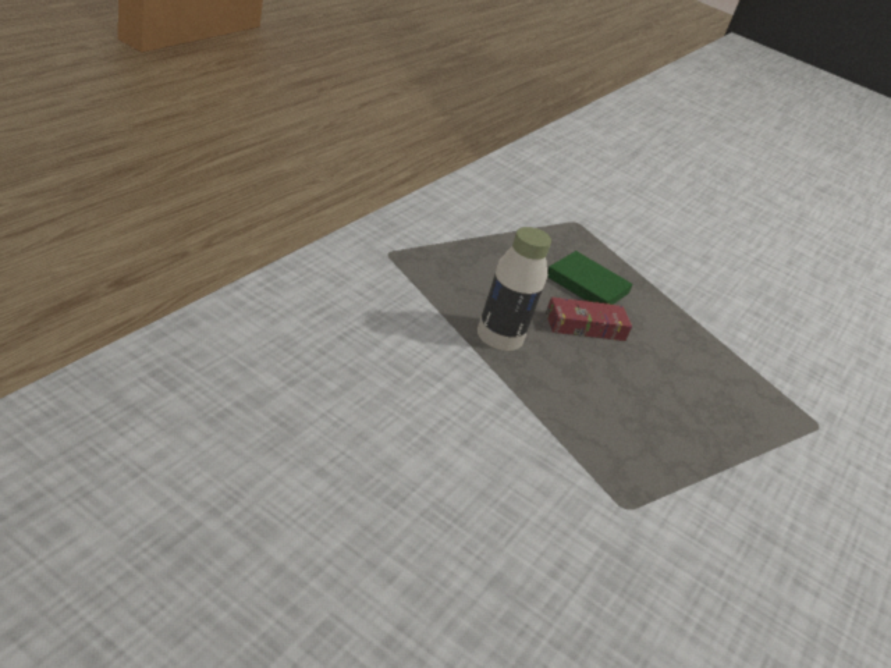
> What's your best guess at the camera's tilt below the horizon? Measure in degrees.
36
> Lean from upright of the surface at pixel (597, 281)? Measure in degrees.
90
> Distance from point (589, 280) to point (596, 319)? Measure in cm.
7.5
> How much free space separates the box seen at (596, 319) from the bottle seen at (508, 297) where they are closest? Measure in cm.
3.2
